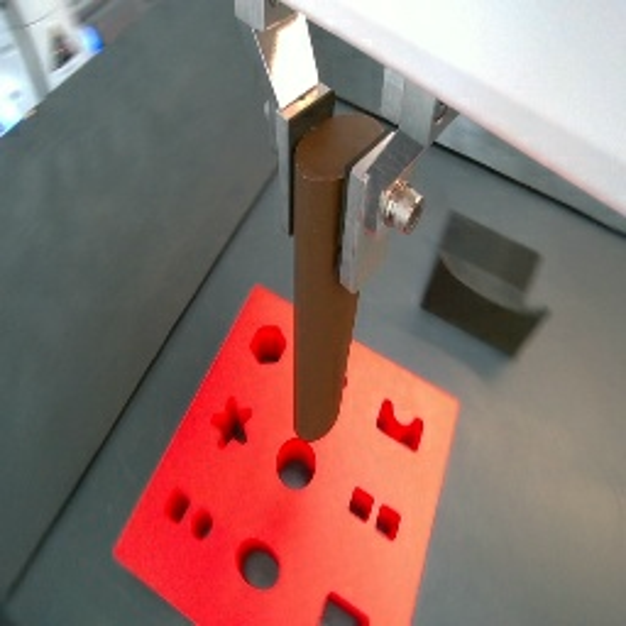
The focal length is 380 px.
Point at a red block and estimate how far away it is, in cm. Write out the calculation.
Position in the image: (353, 539)
Endpoints: (180, 429), (423, 560)
Apparent size = √((423 − 180)² + (560 − 429)²) = 276 px
Physical size ≈ 22.4 cm
Distance from the camera = focal length × physical size ÷ apparent size = 380 × 22.4 ÷ 276 = 30.8 cm
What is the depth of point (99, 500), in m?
0.366
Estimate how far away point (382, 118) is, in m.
0.613
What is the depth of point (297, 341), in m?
0.190
